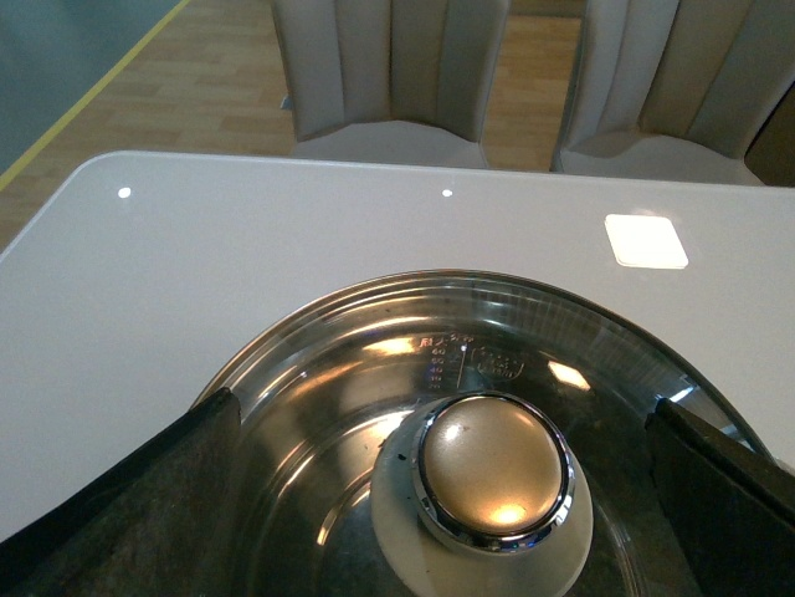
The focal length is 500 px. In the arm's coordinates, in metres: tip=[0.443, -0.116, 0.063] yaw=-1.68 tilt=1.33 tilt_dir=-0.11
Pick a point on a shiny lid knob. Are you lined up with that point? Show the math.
Shiny lid knob: pixel (496, 470)
Spot straight below the gripper: (424, 490)
Error right in the image ≈ 0.019 m
Error up in the image ≈ 0.005 m
Image right, in the arm's axes = (cos(yaw), sin(yaw)) = (cos(-1.68), sin(-1.68)) = (-0.109, -0.994)
Image up, in the arm's axes = (-sin(yaw), cos(yaw)) = (0.994, -0.109)
Move = error right · image right + error up · image up = 0.019 · (-0.109, -0.994) + 0.005 · (0.994, -0.109) = (0.003, -0.019) m
Target = tip + move = (0.443, -0.116) + (0.003, -0.019) = (0.446, -0.135) m
Distance to move = √(0.003² + (-0.019)²) = 0.019 m
Lined up (within 0.02 m)? 0.019 < 0.02, so yes
